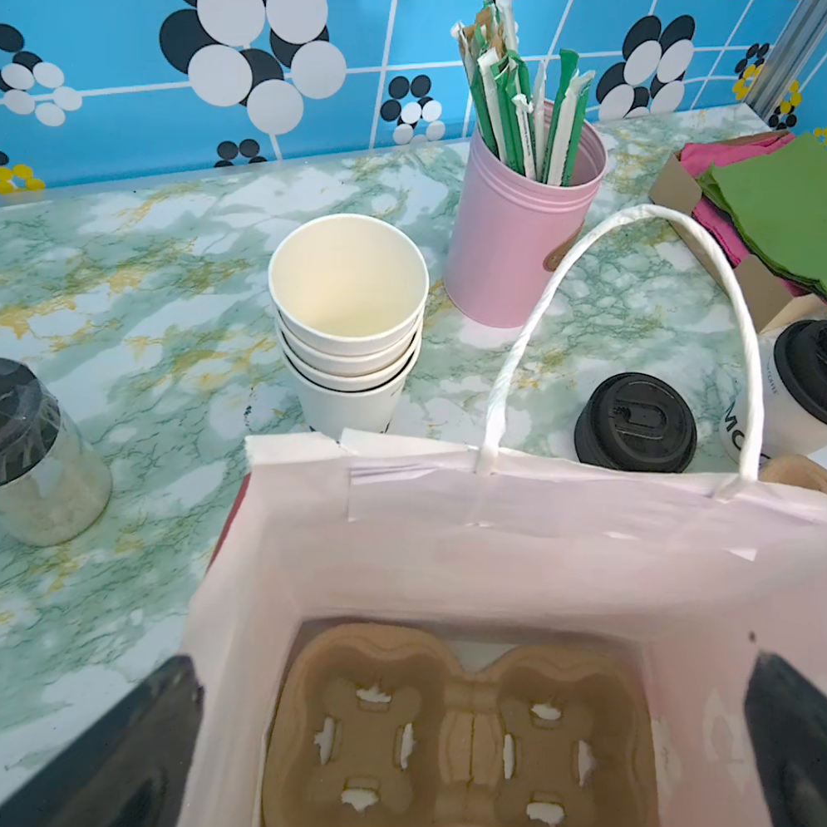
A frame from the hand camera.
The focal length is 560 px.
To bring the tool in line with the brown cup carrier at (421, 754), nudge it left.
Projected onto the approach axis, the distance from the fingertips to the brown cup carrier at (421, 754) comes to 13.0cm.
